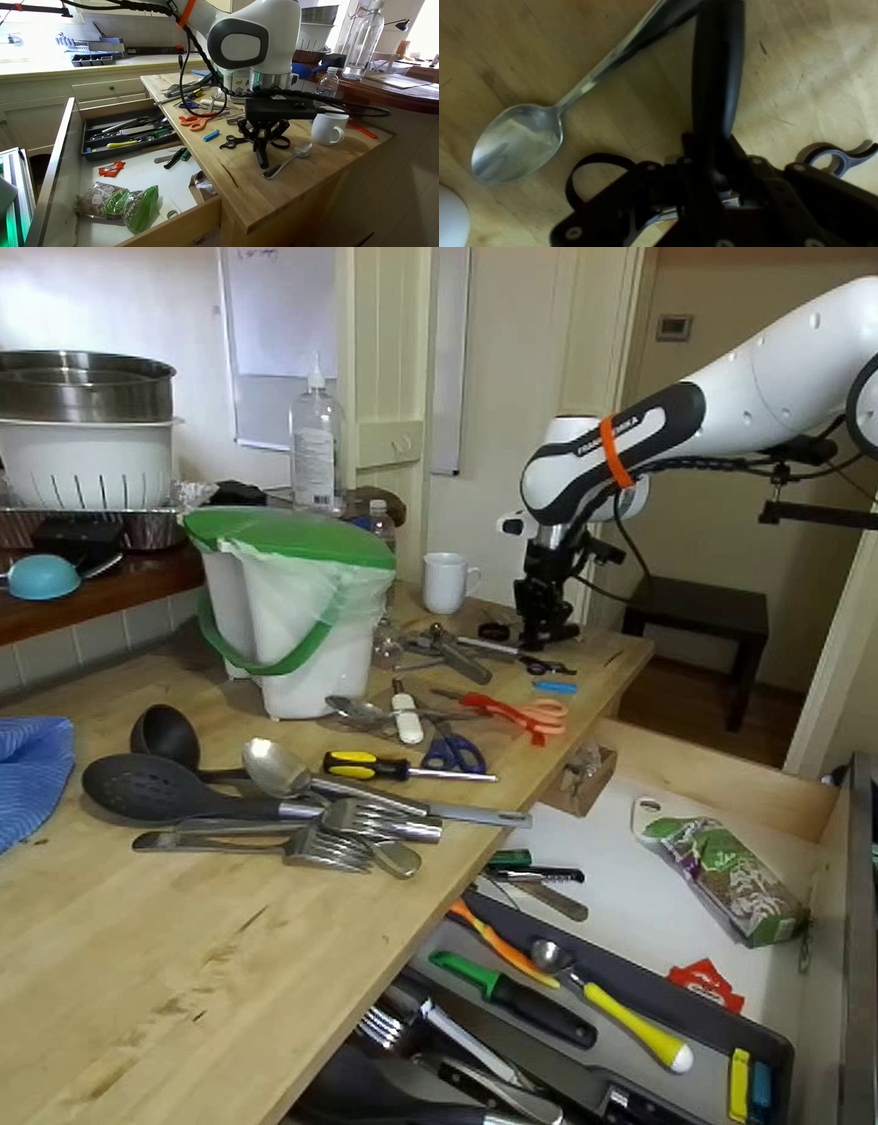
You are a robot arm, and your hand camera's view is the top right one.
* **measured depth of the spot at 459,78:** 0.159 m
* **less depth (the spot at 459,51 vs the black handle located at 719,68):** The black handle located at 719,68
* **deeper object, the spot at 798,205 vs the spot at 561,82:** The spot at 561,82
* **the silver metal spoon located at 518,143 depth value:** 0.150 m
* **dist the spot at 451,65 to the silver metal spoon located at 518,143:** 0.066 m
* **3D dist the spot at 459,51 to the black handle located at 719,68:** 0.154 m
